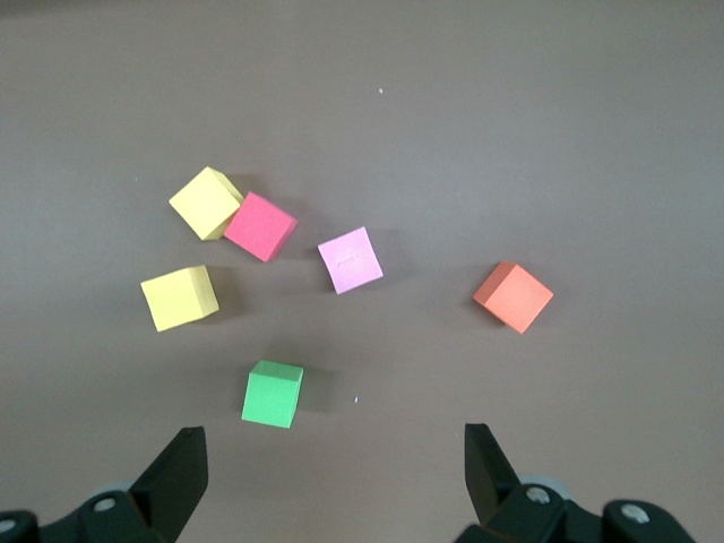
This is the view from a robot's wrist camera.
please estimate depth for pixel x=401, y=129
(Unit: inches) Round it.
About 22 in from the camera.
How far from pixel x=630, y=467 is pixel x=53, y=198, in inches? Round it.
About 34 in, straight-line.
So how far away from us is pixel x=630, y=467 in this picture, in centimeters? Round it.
60 cm.
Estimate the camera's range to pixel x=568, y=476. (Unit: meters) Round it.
Estimated at 0.60 m.
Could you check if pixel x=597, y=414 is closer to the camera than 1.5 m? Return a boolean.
true
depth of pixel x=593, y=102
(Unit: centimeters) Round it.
That's 56 cm.
